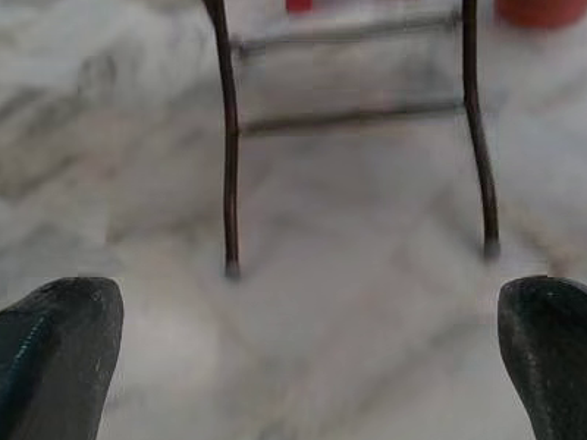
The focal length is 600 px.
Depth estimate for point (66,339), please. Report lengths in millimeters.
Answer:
~72 mm
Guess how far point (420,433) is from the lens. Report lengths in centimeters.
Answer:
~78.6 cm
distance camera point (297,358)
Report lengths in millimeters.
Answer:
~869 mm
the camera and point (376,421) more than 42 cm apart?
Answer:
yes
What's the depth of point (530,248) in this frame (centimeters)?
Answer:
~93.6 cm
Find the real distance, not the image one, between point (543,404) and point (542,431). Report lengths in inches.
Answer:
~0.2 in
